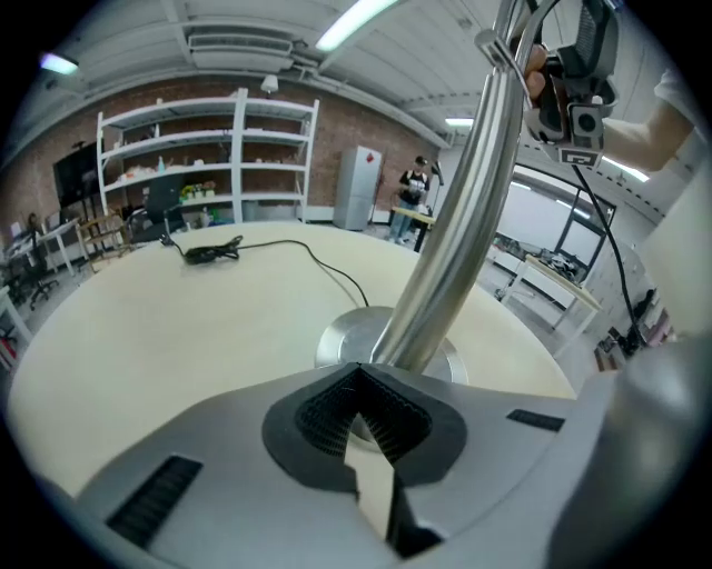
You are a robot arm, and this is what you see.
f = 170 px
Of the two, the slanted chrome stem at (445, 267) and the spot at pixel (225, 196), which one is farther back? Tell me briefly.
The spot at pixel (225, 196).
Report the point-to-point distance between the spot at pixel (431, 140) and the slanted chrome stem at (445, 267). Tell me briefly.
Best guess: 5479 mm.
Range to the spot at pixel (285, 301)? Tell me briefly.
Maybe 215 mm.
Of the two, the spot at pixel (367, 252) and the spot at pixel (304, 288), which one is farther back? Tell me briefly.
the spot at pixel (367, 252)
